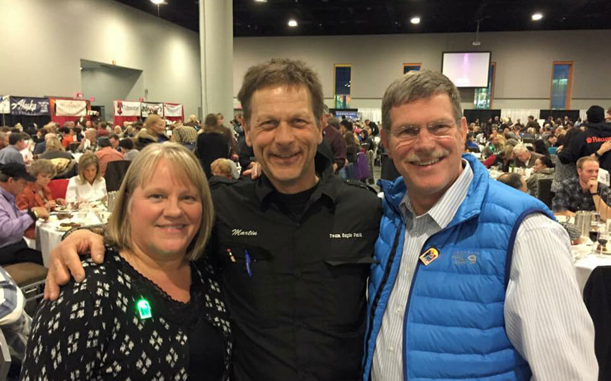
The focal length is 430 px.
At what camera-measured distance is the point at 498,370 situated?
1155 millimetres

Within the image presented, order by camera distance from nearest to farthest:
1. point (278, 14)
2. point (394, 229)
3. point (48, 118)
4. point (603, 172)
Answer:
point (394, 229), point (603, 172), point (48, 118), point (278, 14)

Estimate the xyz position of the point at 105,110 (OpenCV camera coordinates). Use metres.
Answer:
(-9.42, -3.76, 20.25)

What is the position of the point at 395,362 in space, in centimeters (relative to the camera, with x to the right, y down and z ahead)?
(27, 51, 127)

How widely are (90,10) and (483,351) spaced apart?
18.8 metres

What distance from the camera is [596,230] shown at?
369 centimetres

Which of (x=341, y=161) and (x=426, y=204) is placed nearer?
(x=426, y=204)

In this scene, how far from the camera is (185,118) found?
72.7 feet

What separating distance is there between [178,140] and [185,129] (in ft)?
1.07

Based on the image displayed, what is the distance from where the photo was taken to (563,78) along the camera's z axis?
19969 mm

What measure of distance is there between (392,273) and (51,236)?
3946mm

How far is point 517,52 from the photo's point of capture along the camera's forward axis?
65.9 ft

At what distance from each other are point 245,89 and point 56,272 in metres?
0.80

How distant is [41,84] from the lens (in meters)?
14.5

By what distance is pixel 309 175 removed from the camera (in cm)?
151

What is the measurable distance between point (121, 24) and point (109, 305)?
63.9 feet

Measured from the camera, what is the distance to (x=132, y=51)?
18.6 m

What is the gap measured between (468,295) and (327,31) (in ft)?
70.5

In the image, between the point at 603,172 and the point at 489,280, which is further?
the point at 603,172

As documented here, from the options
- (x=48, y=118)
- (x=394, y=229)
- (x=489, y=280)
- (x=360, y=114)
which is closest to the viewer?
(x=489, y=280)

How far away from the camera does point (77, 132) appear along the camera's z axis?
11.8 m

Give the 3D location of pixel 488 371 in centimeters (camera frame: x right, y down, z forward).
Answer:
(49, 49, 116)

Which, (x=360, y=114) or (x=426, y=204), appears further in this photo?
(x=360, y=114)
